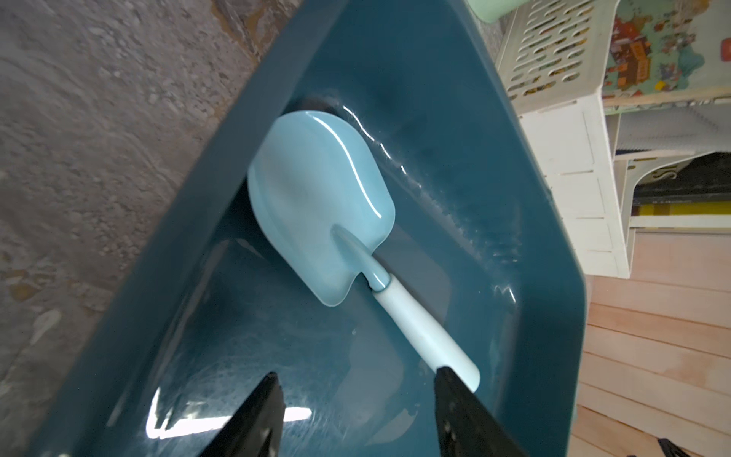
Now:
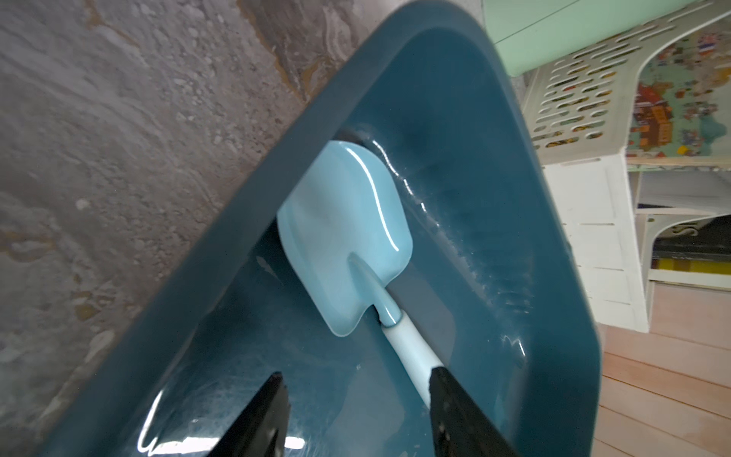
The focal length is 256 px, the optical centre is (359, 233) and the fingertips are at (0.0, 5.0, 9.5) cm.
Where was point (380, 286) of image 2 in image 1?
[367, 254]
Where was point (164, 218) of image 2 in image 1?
[100, 187]
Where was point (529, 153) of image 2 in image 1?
[503, 104]
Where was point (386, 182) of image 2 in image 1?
[360, 148]
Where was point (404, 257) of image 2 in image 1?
[388, 223]
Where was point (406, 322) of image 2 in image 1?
[396, 285]
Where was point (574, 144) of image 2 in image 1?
[551, 89]
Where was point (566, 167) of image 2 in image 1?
[543, 114]
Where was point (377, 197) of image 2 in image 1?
[353, 165]
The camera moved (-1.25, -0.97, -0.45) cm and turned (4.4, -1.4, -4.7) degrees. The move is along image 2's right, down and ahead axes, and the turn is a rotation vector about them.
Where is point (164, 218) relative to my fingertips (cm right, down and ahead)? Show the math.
Same point in image 1: (100, 187)
Lens distortion: small
Without the rotation = (100, 187) rotated by (-4.4, 1.4, 4.7) degrees = (119, 188)
Disparity in x = 119 - 164 = -45 px
Pixels from centre = 119 - 359 = -240 px
Depth = (focal length * move right - pixels from centre * move ahead) / disparity = (256 * (-1.25) - (-240) * (-0.45)) / (-45) = (-320 - 108) / (-45) = -428 / (-45) = 9.5 cm
Right of the camera = (x - centre x) * depth / focal length = (164 - 359) * 9.5 / 256 = -7.2 cm
Down from the camera = (y - centre y) * depth / focal length = (218 - 233) * 9.5 / 256 = -0.6 cm
Offset = (right, down, depth) - fingertips = (-7.2, -0.6, 9.5) - (0.0, 5.0, 9.5) = (-7.2, -5.6, 0.0) cm
Would the fingertips close on that exact spot? no
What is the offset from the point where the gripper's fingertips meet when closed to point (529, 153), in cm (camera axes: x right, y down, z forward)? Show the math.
Same point in image 1: (503, 104)
Lens distortion: small, but non-square pixels can throw off triangulation
Depth by eye ≈ 12.6 cm
Right of the camera ≈ 8.4 cm
Down from the camera ≈ -3.7 cm
Offset = (right, down, depth) - fingertips = (8.4, -3.7, 12.6) - (0.0, 5.0, 9.5) = (8.4, -8.7, 3.1) cm
Would the fingertips close on that exact spot? no
